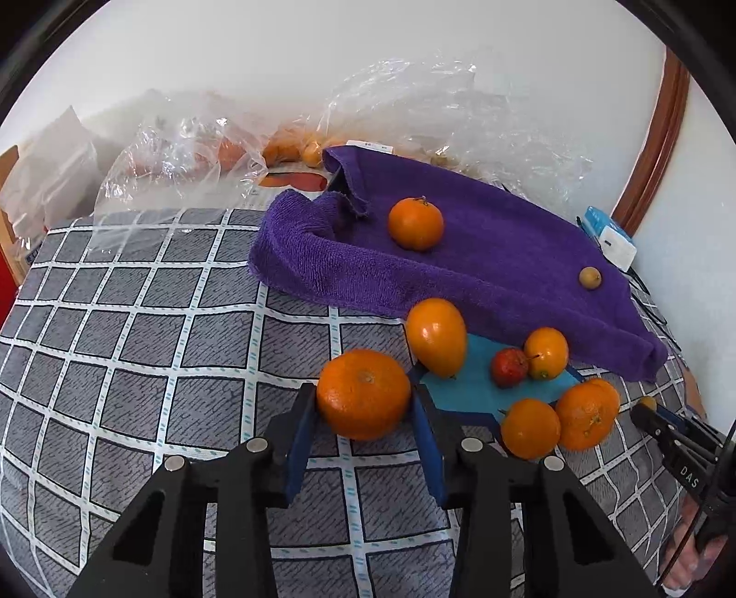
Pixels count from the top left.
Q1. Camera-to-purple towel seen at (460, 258) range, in inches?
A1. roughly 9 in

Q2. distance from camera to the small tan fruit seen at (590, 278), in inches?
A2. roughly 9 in

Q3. What's the depth of point (441, 378) in this frame, in inches?
A3. roughly 6 in

Q4. Checking: how far is the large tangerine seen at (364, 393) from my camera right now, in inches?
A4. roughly 4 in

Q5. what is distance of point (154, 462) to the camera
(Unit: inches)
A5. roughly 3 in

Q6. how far is the small tan fruit seen at (590, 278) from the purple towel seen at (460, 258) in real life
(Unit: inches)
A6. roughly 7 in

Q7. What's the range from the camera to the small red fruit seen at (508, 366), in inches?
A7. roughly 6 in

